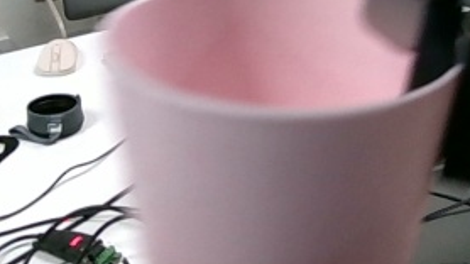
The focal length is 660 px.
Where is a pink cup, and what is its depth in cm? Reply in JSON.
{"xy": [283, 149], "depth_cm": 12.2}
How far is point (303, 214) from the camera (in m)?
0.129
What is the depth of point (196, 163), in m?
0.127
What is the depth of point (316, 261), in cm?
13.6
